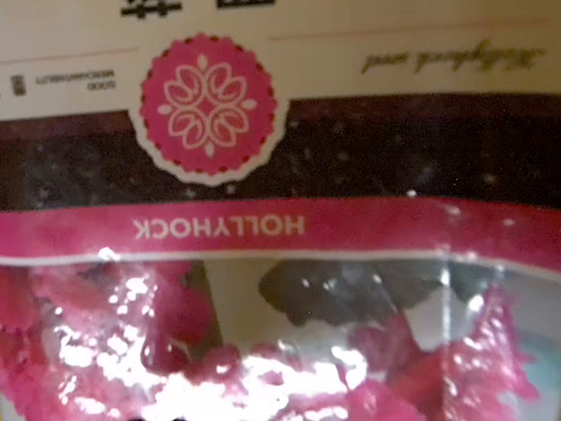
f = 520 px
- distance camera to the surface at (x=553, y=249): 0.099 metres.
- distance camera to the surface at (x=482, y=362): 0.110 metres.
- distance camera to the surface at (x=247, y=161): 0.093 metres.
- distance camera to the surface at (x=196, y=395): 0.113 metres.
